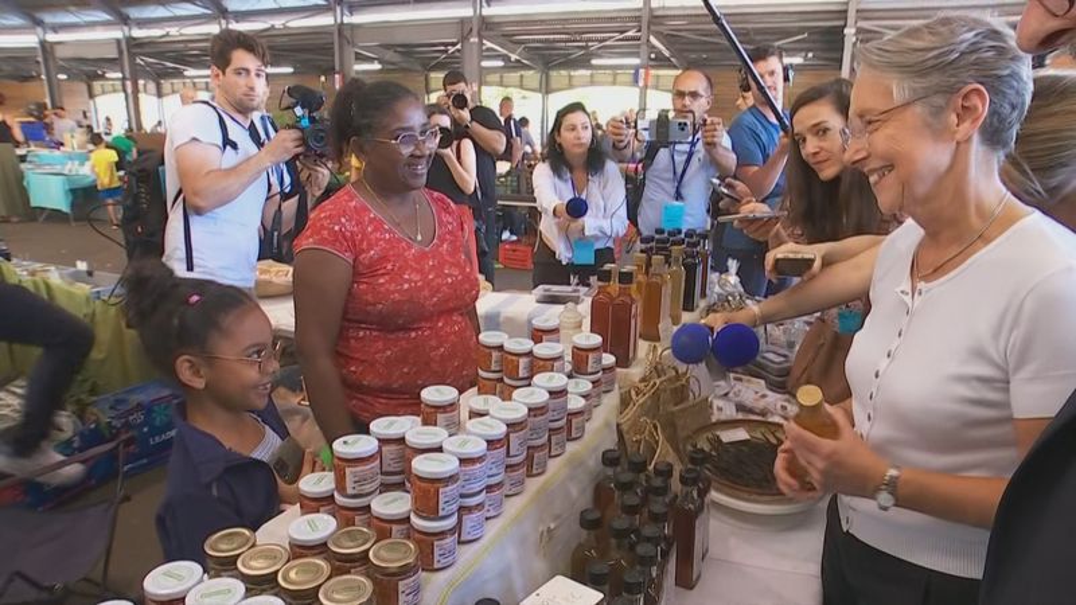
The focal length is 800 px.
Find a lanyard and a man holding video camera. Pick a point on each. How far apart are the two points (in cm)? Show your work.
Lanyard: at (685, 166), depth ≈ 343.2 cm
Man holding video camera: at (232, 172), depth ≈ 264.8 cm
Difference in the image plane ≈ 164.7 cm
Depth difference = 343.2 - 264.8 = 78.4 cm
Distance = √(difference in the image plane² + depth difference²) = √(164.7² + 78.4²) = 182.4 cm
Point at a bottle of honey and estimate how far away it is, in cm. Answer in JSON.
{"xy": [624, 321], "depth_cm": 193.1}
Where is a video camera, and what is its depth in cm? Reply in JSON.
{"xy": [310, 117], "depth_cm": 285.1}
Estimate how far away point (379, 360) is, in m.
1.95
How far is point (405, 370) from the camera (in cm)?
196.2
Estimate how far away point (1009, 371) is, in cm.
122.5
